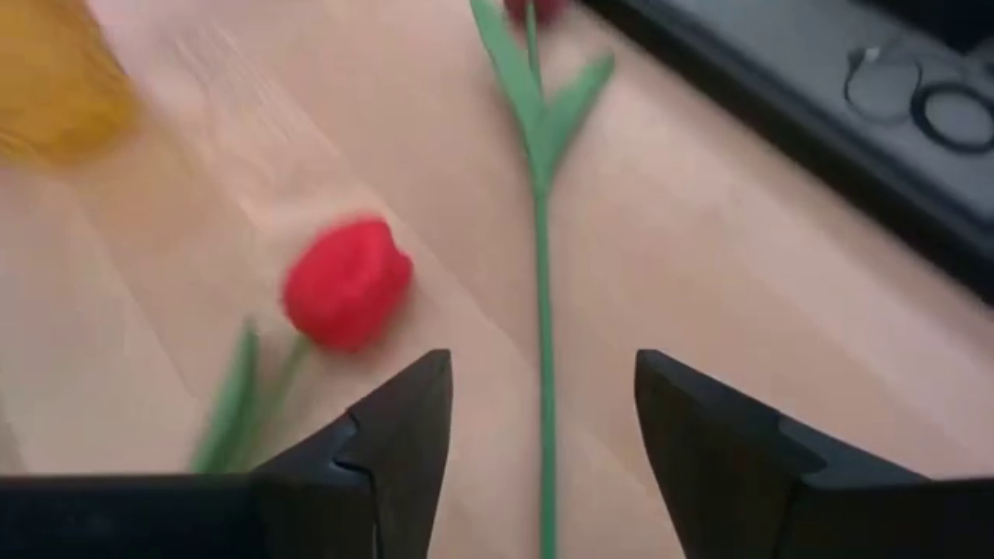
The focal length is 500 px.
Is the long green leaf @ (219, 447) neither left of the centre nor in the exact middle of the photo?
=> no
The long green leaf would end up on which side, left or right, if the picture were turned through 180°?
=> right
